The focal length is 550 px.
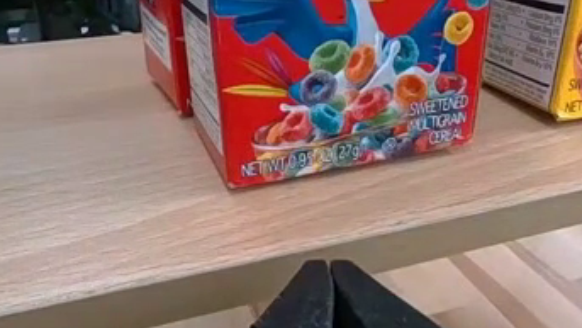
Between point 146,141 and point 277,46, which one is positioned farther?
point 146,141

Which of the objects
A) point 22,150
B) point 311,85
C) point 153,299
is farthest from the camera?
point 22,150

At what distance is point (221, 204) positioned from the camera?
0.134 m

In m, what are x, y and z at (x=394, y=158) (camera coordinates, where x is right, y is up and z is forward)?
(0.028, 0.001, 0.151)

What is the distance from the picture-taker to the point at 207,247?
119mm

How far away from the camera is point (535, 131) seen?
0.172 m

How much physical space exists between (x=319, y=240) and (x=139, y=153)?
0.064 m

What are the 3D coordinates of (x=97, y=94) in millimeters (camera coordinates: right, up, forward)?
(-71, 25, 200)

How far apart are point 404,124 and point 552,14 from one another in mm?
62

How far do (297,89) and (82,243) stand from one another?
0.061 m

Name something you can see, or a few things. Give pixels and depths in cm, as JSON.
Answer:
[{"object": "red box", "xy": [348, 19], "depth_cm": 12.9}]

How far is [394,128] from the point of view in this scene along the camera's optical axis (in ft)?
0.482

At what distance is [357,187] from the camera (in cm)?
14.1

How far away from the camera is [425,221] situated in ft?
0.425

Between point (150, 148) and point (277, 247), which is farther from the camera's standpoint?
point (150, 148)

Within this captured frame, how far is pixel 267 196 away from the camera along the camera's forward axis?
138mm

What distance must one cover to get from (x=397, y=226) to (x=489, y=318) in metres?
0.206

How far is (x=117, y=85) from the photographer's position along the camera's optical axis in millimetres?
208
